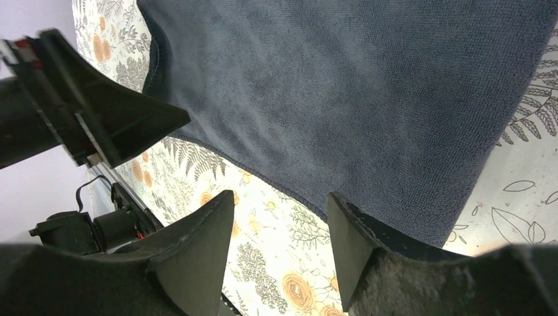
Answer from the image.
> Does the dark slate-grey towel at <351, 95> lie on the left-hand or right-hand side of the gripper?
Hmm, right.
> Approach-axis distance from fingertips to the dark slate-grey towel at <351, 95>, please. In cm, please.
Around 6.5 cm forward.
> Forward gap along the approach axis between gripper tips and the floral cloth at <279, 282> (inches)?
Roughly 0.3 in ahead of the tips.
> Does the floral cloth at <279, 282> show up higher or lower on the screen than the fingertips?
In the image, the floral cloth at <279, 282> appears lower than the fingertips.
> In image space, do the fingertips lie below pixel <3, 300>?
No.
